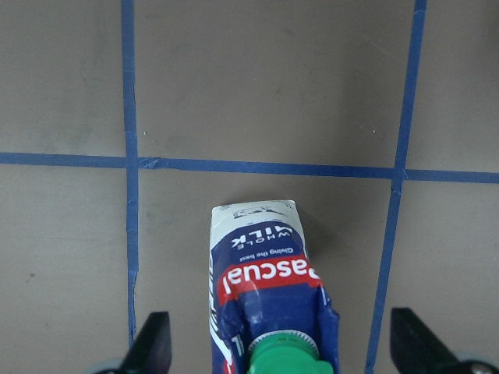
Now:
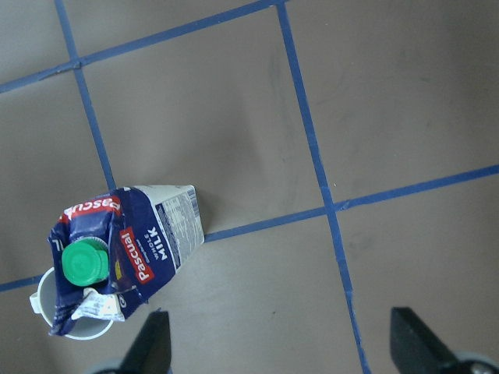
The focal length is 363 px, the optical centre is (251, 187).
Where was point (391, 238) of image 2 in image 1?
[199, 219]
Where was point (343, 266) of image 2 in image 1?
[133, 238]
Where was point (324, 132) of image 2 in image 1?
[147, 60]
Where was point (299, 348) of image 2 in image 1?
[56, 325]
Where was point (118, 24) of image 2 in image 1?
out of view
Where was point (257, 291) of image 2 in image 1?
[14, 243]
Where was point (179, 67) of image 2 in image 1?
out of view
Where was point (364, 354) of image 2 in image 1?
hidden
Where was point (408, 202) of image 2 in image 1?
[229, 182]
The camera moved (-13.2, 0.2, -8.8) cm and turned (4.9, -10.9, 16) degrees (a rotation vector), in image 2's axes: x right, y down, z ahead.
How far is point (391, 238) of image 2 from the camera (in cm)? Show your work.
Match in image 1: (199, 219)
Lens distortion: small
Without the rotation = (199, 219) rotated by (-4.9, 10.9, -16) degrees = (283, 254)
Parallax in x = 283 − 391 = -108 px
Pixels from centre = 283 − 251 = 32 px
Depth = (focal length × move right − pixels from centre × move ahead) / parallax = (363 × (-13.2) − 32 × (-8.8)) / (-108) = (-4791.6 − (-281.6)) / (-108) = -4510 / (-108) = 41.8 cm
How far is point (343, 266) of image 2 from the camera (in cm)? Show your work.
Match in image 1: (133, 238)
Lens distortion: small
Without the rotation = (133, 238) rotated by (-4.9, 10.9, -16) degrees = (226, 288)
Parallax in x = 226 − 343 = -117 px
Pixels from centre = 226 − 251 = -25 px
Depth = (focal length × move right − pixels from centre × move ahead) / parallax = (363 × (-13.2) − (-25) × (-8.8)) / (-117) = (-4791.6 − 220) / (-117) = -5011.6 / (-117) = 42.8 cm
